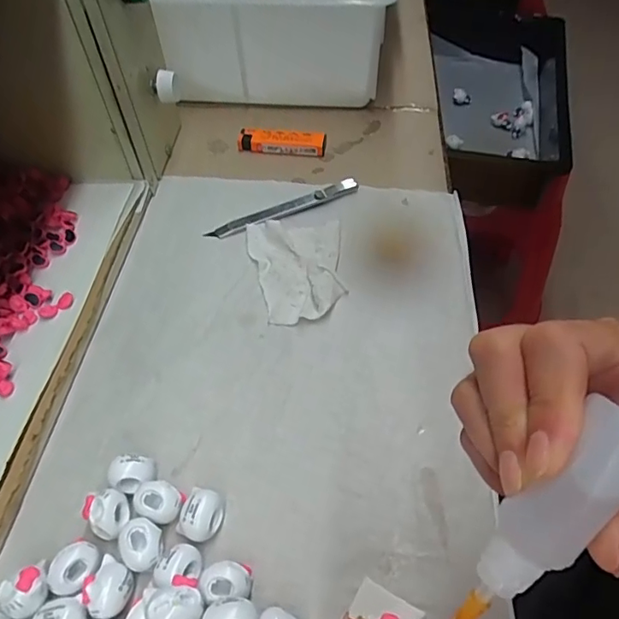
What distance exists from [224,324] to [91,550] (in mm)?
161

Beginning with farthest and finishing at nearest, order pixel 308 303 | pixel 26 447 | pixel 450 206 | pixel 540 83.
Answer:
pixel 540 83 → pixel 450 206 → pixel 308 303 → pixel 26 447

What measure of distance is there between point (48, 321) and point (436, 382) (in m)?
0.260

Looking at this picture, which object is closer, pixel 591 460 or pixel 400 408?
pixel 591 460

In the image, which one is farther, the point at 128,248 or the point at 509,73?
the point at 509,73

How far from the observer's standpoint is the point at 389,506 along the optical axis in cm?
29.1

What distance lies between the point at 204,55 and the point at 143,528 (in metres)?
0.422

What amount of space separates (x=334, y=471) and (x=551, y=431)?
173 mm

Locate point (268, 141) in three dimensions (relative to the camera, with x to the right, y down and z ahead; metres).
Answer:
(-0.038, -0.155, 0.486)

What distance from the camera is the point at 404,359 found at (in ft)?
1.125

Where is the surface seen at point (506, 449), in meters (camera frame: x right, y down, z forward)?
(0.061, 0.043, 0.164)

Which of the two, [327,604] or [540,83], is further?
[540,83]

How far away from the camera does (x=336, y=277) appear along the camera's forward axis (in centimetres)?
38.4

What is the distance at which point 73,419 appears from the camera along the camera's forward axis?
0.325 metres

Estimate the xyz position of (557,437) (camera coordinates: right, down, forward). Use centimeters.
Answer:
(7.0, 3.6, 14.9)

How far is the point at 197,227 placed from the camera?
1.419 ft

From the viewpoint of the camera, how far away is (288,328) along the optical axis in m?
0.363

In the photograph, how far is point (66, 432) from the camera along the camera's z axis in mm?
320

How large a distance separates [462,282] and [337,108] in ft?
0.821

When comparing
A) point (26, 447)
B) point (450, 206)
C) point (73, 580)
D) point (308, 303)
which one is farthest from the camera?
point (450, 206)

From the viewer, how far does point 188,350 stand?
36.2 cm

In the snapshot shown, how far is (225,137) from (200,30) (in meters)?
0.095

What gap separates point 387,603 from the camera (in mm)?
260
